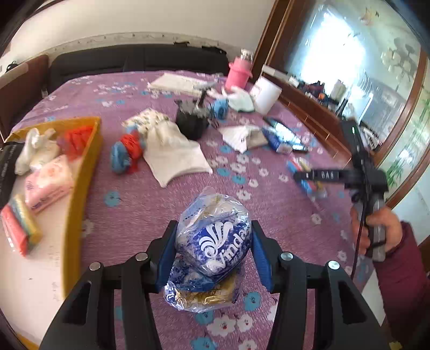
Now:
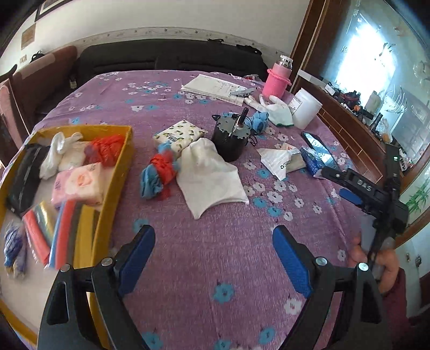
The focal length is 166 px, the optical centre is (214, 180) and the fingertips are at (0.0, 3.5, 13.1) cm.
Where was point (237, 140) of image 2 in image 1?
[198, 120]
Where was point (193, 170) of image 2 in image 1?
[158, 147]
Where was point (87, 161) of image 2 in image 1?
[60, 151]
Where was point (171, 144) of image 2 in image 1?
[138, 127]
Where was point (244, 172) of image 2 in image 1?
[207, 149]
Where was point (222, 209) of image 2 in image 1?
[187, 178]
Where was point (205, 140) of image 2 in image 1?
[169, 122]
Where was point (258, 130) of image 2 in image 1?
[219, 114]
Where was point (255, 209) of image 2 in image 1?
[219, 177]
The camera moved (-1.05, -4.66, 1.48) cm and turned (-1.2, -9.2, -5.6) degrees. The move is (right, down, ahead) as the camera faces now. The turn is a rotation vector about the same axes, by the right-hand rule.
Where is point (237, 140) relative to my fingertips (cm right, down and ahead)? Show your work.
In image 1: (198, 120)
Lens distortion: too large to triangulate
Depth by eye ≈ 24.2 cm
Right of the camera ≈ 3.6 cm
Down from the camera ≈ -6.1 cm
Offset = (right, down, depth) − fingertips = (3.6, -6.1, 24.2) − (0.0, 3.5, 13.1) = (3.6, -9.6, 11.1) cm
If I closed now, would that point be between the fingertips? no
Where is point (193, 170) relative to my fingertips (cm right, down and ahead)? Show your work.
In image 1: (158, 147)
Lens distortion: too large to triangulate
Depth by eye ≈ 22.8 cm
Right of the camera = (x − centre x) × depth ÷ focal length = (193 − 214) × 22.8 ÷ 166 = -2.9 cm
Down from the camera = (y − centre y) × depth ÷ focal length = (170 − 180) × 22.8 ÷ 166 = -1.4 cm
Offset = (right, down, depth) − fingertips = (-2.9, -1.4, 22.8) − (0.0, 3.5, 13.1) = (-2.9, -4.9, 9.7) cm
If I closed now, would that point be between the fingertips? no
